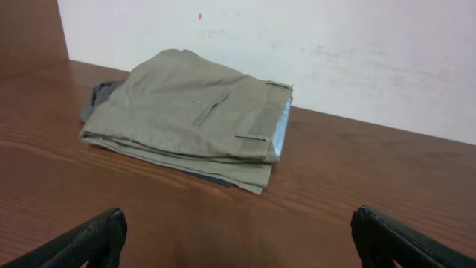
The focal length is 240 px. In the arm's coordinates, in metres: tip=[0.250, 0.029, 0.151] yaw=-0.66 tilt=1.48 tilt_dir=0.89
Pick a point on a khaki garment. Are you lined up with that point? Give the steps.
Khaki garment: pixel (194, 112)
Where the gripper would land if lowered vertically: below the picture
Gap right in the picture ≈ -0.052 m
Gap up in the picture ≈ 0.280 m
Picture right, in the arm's axes = (cos(yaw), sin(yaw)) = (cos(-0.66), sin(-0.66)) = (0.790, -0.613)
Picture up, in the arm's axes = (-sin(yaw), cos(yaw)) = (0.613, 0.790)
Move = gap right · picture right + gap up · picture up = -0.052 · (0.790, -0.613) + 0.280 · (0.613, 0.790) = (0.131, 0.253) m
Target = tip + move = (0.250, 0.029) + (0.131, 0.253) = (0.381, 0.282) m
Distance to move = √(0.131² + 0.253²) = 0.285 m
Lined up (within 0.02 m)? 0.285 ≥ 0.02, so no
